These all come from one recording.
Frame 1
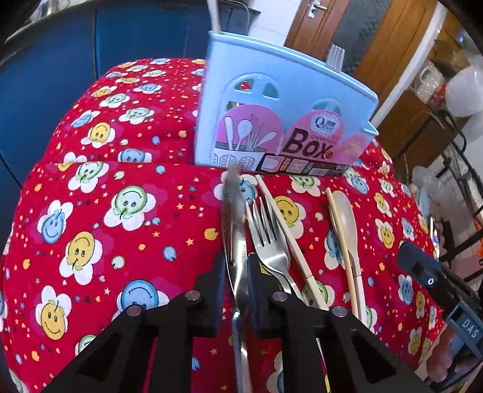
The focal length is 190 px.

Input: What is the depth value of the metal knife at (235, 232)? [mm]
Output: 124 mm
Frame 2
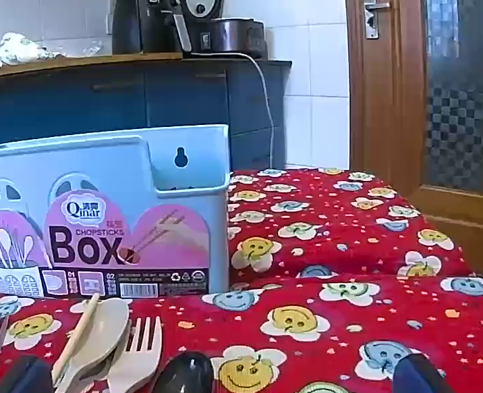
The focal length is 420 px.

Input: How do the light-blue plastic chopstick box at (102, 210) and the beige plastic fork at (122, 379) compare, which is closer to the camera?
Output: the beige plastic fork
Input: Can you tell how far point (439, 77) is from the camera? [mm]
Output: 1327 mm
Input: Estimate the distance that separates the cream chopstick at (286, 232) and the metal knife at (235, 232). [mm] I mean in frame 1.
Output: 39 mm
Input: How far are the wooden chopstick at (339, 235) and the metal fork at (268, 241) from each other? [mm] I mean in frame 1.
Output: 64 mm
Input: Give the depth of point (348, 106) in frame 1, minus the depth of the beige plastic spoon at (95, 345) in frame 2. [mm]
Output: -65 mm
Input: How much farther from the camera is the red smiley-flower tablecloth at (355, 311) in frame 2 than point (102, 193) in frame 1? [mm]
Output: 110 mm
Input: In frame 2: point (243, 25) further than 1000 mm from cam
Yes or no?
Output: yes
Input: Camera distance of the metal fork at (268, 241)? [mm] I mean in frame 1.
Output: 136 mm
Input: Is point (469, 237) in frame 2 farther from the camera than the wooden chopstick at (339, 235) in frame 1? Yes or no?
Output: yes
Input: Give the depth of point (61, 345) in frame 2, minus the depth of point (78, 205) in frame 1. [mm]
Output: 95 mm
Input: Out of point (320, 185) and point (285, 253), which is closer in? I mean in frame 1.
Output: point (285, 253)
